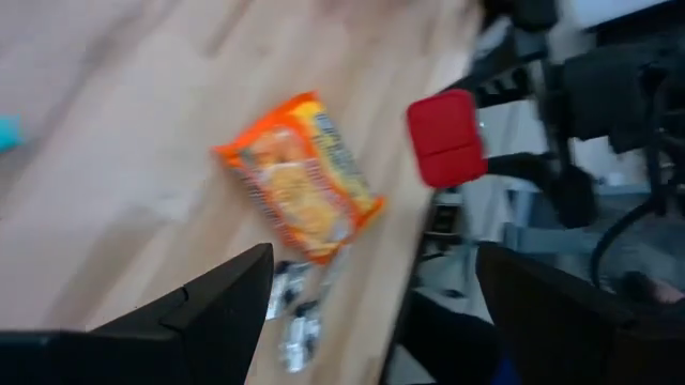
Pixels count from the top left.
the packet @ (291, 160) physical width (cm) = 14
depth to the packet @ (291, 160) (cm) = 29
